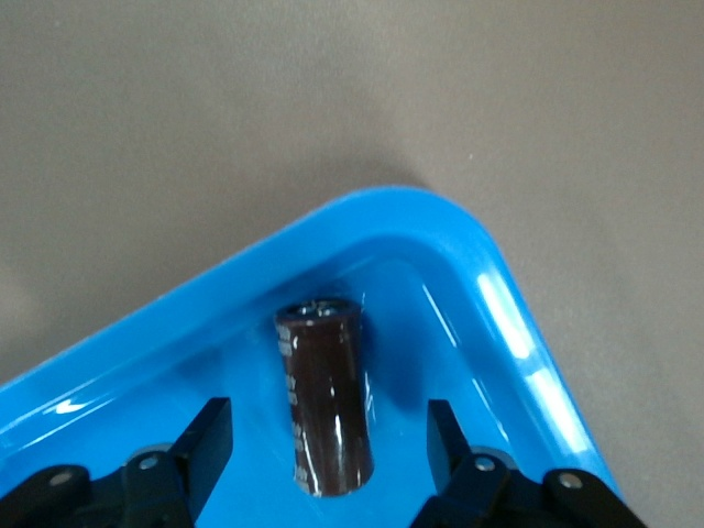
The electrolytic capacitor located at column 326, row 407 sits 5 in from the camera.
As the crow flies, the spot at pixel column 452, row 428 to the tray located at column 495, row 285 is 2 in.
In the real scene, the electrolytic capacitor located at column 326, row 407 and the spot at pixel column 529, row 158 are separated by 4 in, point to point.
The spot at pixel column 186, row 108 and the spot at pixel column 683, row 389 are 8 in apart.
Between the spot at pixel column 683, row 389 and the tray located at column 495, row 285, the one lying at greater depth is the spot at pixel column 683, row 389.
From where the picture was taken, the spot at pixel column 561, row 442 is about 5 in away.
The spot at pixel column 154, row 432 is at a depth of 7 in.
